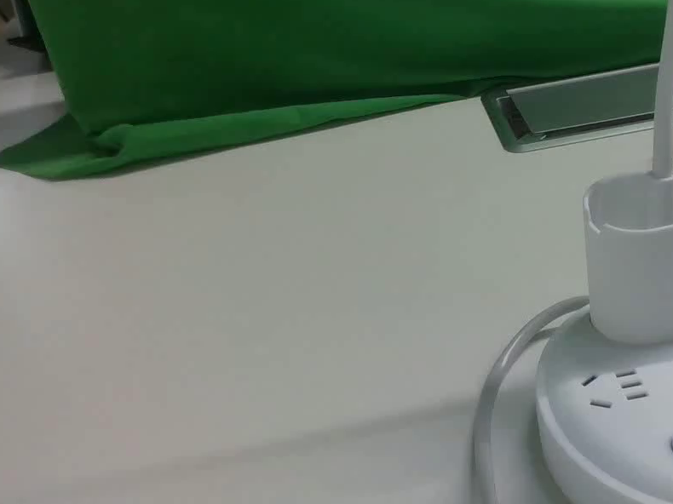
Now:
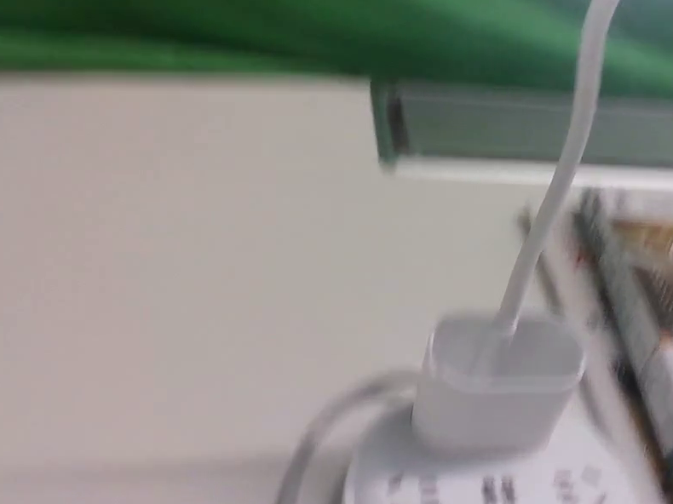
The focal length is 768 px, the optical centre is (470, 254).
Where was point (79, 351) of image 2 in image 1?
[251, 346]
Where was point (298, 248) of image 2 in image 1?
[441, 227]
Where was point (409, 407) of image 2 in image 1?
[586, 314]
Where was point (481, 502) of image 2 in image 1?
out of view
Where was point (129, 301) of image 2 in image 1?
[290, 300]
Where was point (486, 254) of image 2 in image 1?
hidden
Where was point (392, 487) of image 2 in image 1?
[587, 384]
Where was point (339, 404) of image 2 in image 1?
[513, 342]
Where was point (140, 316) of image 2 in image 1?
[302, 309]
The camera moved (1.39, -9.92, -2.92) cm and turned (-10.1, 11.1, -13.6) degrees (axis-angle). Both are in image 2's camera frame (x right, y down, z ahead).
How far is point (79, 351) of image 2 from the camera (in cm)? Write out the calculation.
In image 1: (251, 346)
Lens distortion: small
Corrected for the turn = (251, 346) rotated by (10.1, -11.1, 13.6) degrees = (79, 136)
Disparity in y = 136 − 351 = -215 px
Pixels from centre = 136 − 254 = -118 px
Depth = (focal length × move down − pixels from centre × move ahead) / disparity = (768 × (-9.92) − (-118) × (-2.92)) / (-215) = (-7618.56 − 344.56) / (-215) = -7963.12 / (-215) = 37.0 cm
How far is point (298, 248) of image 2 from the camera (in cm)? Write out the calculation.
In image 1: (441, 227)
Lens distortion: small
Corrected for the turn = (441, 227) rotated by (10.1, -11.1, 13.6) degrees = (312, 63)
Disparity in y = 63 − 248 = -185 px
Pixels from centre = 63 − 254 = -191 px
Depth = (focal length × move down − pixels from centre × move ahead) / disparity = (768 × (-9.92) − (-191) × (-2.92)) / (-185) = (-7618.56 − 557.72) / (-185) = -8176.28 / (-185) = 44.2 cm
